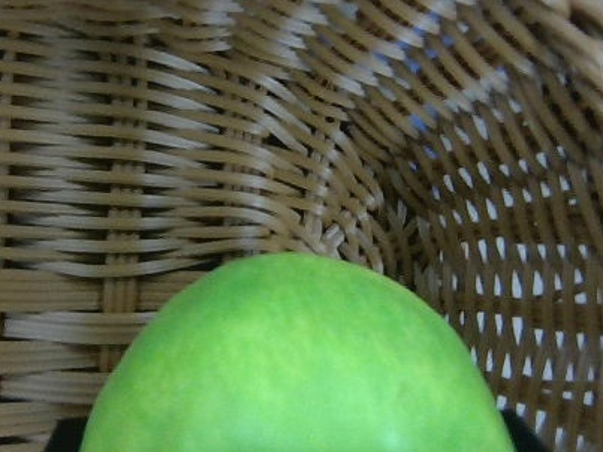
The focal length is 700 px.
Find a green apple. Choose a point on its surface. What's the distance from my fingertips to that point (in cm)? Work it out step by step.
Where the fingertips would meet: pixel (283, 436), depth ≈ 16.0 cm
Green apple: pixel (297, 410), depth ≈ 11.4 cm
Ahead = object depth − fingertip depth = 11.4 − 16.0 = -4.6 cm
Right of the fingertips ≈ -0.1 cm
Down from the fingertips ≈ -2.1 cm
Distance = √(ahead² + right² + down²) = √((-4.6)² + (-0.1)² + (-2.1)²) = 5.1 cm
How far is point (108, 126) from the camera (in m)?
0.18
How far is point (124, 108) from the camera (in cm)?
18.1
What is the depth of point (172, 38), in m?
0.18
